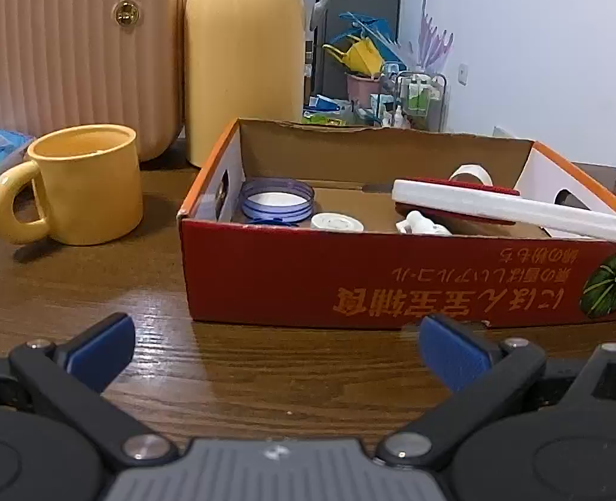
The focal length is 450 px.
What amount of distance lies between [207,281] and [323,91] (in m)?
3.020

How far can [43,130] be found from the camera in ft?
1.448

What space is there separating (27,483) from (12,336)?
242 mm

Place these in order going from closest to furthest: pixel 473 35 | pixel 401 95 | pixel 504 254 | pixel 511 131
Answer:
1. pixel 504 254
2. pixel 511 131
3. pixel 473 35
4. pixel 401 95

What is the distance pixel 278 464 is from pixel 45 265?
0.318 meters

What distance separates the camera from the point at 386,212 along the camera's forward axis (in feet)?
1.390

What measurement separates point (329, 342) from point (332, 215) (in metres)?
0.121

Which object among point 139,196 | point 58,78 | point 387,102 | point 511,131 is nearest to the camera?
point 139,196

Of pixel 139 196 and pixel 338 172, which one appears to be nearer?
pixel 139 196

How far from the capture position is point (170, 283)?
0.305 meters

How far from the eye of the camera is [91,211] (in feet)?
1.063

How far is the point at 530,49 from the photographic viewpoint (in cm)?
121.8

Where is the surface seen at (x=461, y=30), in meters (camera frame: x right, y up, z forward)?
(0.706, 0.963, 1.749)

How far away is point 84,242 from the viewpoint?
335 mm

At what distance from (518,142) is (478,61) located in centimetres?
140.4

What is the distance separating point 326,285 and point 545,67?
128.2 cm

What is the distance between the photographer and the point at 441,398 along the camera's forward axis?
0.230 m

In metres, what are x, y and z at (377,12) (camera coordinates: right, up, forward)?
(0.495, 1.593, 2.696)

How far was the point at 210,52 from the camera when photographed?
42.9 centimetres

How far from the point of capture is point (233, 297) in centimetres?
26.0

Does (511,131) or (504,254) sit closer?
(504,254)

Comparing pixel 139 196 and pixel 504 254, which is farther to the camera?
pixel 139 196

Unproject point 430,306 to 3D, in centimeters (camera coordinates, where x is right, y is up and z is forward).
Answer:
(7.5, -3.5, 26.5)
